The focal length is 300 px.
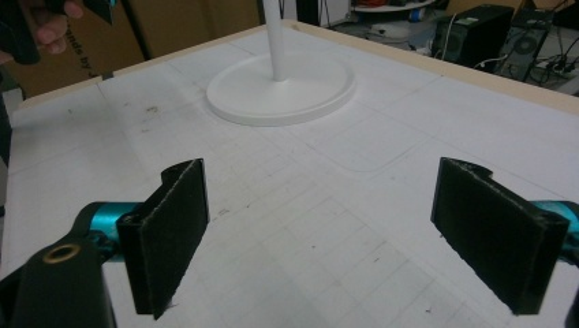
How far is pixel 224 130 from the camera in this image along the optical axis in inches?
13.74

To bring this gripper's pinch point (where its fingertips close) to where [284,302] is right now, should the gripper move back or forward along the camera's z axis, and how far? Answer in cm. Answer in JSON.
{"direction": "forward", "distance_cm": 7.4}

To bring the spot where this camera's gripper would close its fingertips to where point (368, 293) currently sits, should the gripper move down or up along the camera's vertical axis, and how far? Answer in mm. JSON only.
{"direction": "down", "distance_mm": 75}

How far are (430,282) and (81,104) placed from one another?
51.0 centimetres

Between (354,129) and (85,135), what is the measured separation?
333 millimetres

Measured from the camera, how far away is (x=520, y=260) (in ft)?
0.220

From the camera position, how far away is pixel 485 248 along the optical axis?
3.08 inches

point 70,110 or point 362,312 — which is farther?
point 70,110

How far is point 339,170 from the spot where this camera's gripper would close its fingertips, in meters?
0.168

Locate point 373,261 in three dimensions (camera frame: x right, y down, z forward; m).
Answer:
(0.057, 0.067, 0.201)

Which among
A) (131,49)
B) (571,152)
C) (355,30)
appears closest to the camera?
(571,152)

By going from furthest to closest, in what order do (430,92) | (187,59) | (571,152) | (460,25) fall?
(460,25) → (187,59) → (430,92) → (571,152)

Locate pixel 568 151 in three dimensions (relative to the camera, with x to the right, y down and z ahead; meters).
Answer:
(0.250, -0.011, 0.264)

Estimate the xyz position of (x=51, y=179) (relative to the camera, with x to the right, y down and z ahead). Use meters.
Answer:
(-0.251, 0.017, 0.311)

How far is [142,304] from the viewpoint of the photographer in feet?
0.220

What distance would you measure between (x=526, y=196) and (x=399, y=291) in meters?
0.137

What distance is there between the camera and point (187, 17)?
1.702 m

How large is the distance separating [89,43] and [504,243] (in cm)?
199.2

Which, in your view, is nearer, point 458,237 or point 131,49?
point 458,237

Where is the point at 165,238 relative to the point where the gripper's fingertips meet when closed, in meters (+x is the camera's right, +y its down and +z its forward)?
(-0.039, 0.012, -0.040)

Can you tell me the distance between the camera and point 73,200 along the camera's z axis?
11.10 inches

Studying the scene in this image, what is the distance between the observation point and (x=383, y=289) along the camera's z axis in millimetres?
186

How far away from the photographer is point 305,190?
261 millimetres

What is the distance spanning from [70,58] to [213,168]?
5.769 feet

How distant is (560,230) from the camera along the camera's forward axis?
6.1cm

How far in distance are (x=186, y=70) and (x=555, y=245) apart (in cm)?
53.2
